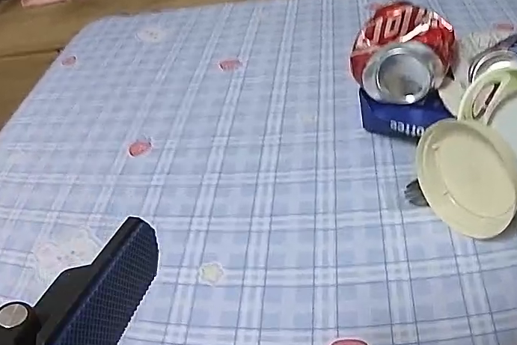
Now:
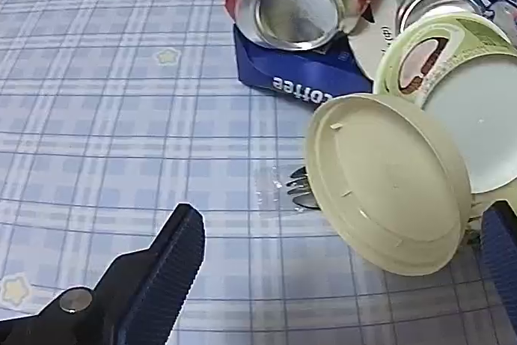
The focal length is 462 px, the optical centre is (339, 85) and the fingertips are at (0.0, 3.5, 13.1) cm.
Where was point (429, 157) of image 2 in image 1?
[497, 160]
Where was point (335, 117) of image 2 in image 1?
[434, 140]
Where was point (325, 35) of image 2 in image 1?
[423, 90]
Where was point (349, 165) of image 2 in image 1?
[445, 171]
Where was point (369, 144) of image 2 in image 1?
[457, 156]
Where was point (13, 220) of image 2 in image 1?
[205, 228]
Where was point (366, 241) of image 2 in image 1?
[459, 221]
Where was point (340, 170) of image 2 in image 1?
[440, 176]
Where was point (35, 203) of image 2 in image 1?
[222, 216]
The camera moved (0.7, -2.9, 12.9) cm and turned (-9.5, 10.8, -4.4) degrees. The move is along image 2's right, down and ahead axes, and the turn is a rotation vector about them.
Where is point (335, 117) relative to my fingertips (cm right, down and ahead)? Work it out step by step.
Same point in image 1: (434, 140)
Lens distortion: small
Corrected for the turn = (434, 140) rotated by (9.5, -10.8, 4.4) degrees = (344, 66)
Parallax in y = 66 − 117 = -51 px
Pixels from centre = 66 − 85 = -19 px
Depth = (focal length × move down − pixels from centre × move ahead) / parallax = (462 × (-2.9) − (-19) × 12.9) / (-51) = (-1339.8 − (-245.1)) / (-51) = -1094.7 / (-51) = 21.5 cm
Right of the camera = (x − centre x) × depth / focal length = (335 − 339) × 21.5 / 462 = -0.2 cm
Down from the camera = (y − centre y) × depth / focal length = (117 − 85) × 21.5 / 462 = 1.5 cm
Offset = (right, down, depth) − fingertips = (-0.2, 1.5, 21.5) − (0.0, 3.5, 13.1) = (-0.2, -2.0, 8.4) cm
Between the fingers? no
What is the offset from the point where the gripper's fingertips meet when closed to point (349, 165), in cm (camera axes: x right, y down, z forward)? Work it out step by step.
Same point in image 1: (445, 171)
Lens distortion: small
Corrected for the turn = (445, 171) rotated by (9.5, -10.8, 4.4) degrees = (351, 96)
Parallax in y = 96 − 165 = -69 px
Pixels from centre = 96 − 85 = 11 px
Depth = (focal length × move down − pixels from centre × move ahead) / parallax = (462 × (-2.9) − 11 × 12.9) / (-69) = (-1339.8 − 141.9) / (-69) = -1481.7 / (-69) = 21.5 cm
Right of the camera = (x − centre x) × depth / focal length = (349 − 339) × 21.5 / 462 = 0.5 cm
Down from the camera = (y − centre y) × depth / focal length = (165 − 85) × 21.5 / 462 = 3.7 cm
Offset = (right, down, depth) − fingertips = (0.5, 3.7, 21.5) − (0.0, 3.5, 13.1) = (0.5, 0.2, 8.4) cm
Between the fingers? no
